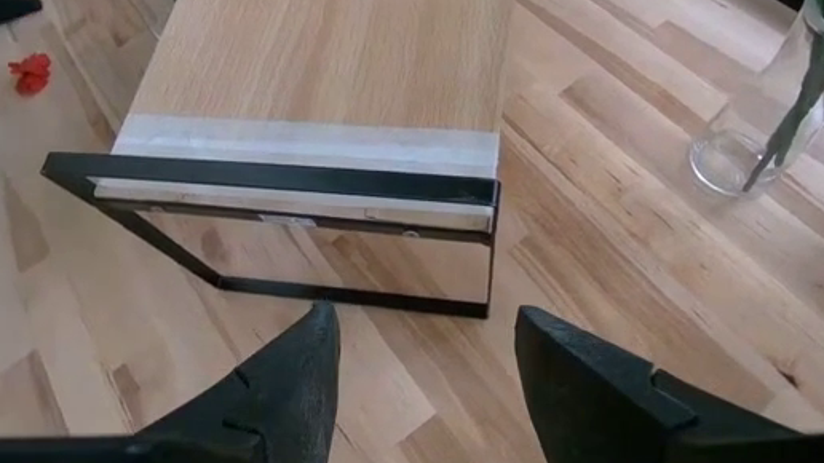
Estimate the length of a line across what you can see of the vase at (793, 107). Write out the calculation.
Real size ≈ 4.5 cm
Opposite edges: (756, 77), (819, 128)
Size in pixels = √((819 - 756)² + (128 - 77)²) = 81 px
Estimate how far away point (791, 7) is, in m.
0.401
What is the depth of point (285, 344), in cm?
8.4
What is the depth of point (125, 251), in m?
0.419
